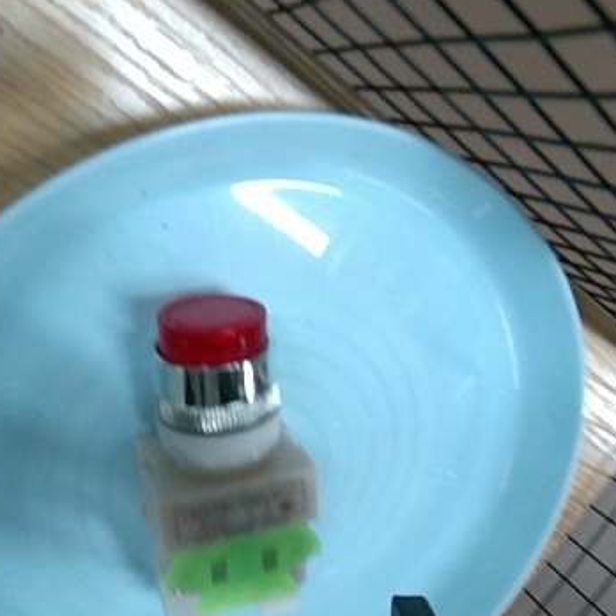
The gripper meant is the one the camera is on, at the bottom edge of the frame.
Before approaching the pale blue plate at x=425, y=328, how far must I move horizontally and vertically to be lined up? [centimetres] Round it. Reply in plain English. Shift it 6 centimetres to the right and 7 centimetres up.
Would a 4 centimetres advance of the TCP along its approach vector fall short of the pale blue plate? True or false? false
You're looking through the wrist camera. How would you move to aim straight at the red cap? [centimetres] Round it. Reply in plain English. Move 0 centimetres to the right and 7 centimetres up to align with the red cap.
